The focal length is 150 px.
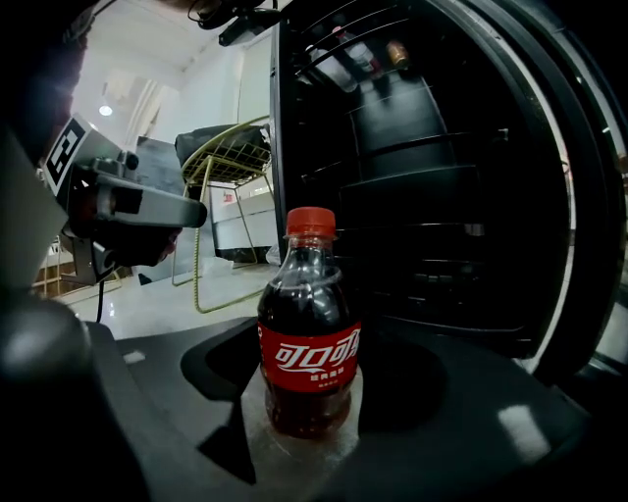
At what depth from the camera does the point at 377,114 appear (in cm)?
36.3

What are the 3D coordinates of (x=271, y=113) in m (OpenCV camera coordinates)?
(-0.079, -0.262, 0.228)

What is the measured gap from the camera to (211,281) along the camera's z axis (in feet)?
1.77

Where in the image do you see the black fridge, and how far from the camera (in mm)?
(442, 196), 217 mm

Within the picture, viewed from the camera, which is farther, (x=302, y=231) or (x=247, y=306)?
(x=247, y=306)

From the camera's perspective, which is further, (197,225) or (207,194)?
(207,194)

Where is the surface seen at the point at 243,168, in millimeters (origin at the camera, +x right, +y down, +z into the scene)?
(-244, -283, 474)

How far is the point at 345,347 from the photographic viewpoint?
6.2cm

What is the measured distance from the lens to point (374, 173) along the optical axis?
1.352 ft

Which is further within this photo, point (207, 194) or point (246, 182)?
point (207, 194)

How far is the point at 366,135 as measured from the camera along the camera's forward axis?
0.40 metres

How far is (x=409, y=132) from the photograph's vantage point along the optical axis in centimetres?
32.0

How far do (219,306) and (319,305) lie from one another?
37.2 centimetres

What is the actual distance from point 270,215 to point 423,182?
0.69 meters

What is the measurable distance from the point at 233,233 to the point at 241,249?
0.13 metres

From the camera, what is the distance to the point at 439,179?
0.21 m

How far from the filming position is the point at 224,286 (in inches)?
18.82

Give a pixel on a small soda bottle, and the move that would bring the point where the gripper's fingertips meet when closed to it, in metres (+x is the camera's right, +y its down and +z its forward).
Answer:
(309, 359), offset (0.006, -0.003, -0.051)

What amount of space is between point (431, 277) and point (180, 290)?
2.430ft
